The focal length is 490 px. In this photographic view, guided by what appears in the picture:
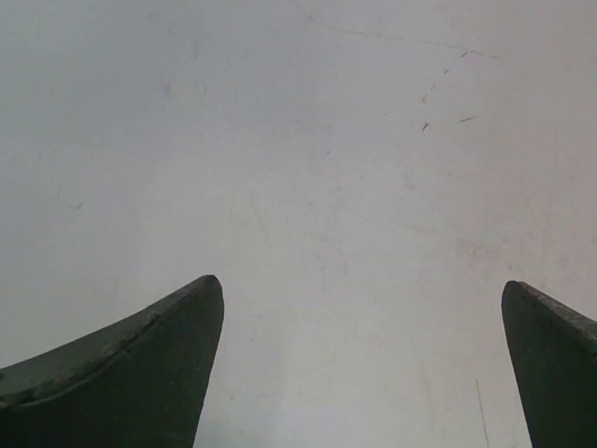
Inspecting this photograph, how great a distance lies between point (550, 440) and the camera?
0.338 feet

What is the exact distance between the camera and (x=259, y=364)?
0.327 meters

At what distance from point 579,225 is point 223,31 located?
0.292 meters

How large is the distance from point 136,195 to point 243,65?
0.109 metres

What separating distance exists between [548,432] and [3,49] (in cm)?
35.3

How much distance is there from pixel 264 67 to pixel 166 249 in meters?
0.135

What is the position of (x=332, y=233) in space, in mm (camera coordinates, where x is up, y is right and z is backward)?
(-7, 24, -332)

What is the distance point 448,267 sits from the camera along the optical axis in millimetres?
337

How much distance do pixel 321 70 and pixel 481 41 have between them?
0.121m

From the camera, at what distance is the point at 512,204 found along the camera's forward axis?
1.120 ft

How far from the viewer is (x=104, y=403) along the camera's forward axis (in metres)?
0.088

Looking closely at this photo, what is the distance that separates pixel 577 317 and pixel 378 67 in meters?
0.267

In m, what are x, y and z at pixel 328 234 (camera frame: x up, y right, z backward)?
(-0.007, 0.021, -0.332)

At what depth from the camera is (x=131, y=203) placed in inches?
12.74

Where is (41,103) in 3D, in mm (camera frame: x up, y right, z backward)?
(73, -155, -321)

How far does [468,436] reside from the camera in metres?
0.336

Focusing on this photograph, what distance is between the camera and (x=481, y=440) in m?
0.336

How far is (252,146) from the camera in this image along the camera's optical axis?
0.329 meters
